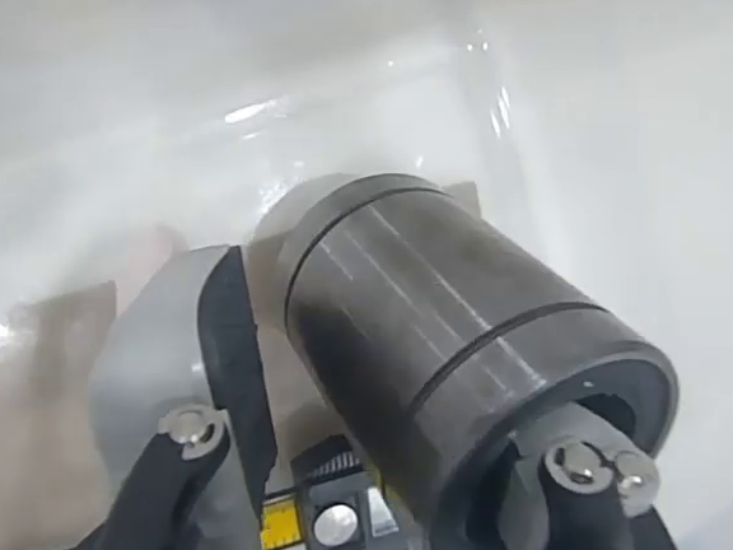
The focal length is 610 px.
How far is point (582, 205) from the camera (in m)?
0.183
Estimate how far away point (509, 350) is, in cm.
9.7
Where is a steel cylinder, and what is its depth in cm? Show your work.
Location: (423, 324)
Edge pixels: (350, 433), (553, 272)
Apparent size = sqrt((553 - 350)^2 + (433 - 272)^2) = 259 px
Real size ≈ 4.7 cm
Distance from the camera = focal length * real size / apparent size = 610 * 4.7 / 259 = 11.1 cm
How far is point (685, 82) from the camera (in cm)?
18.7
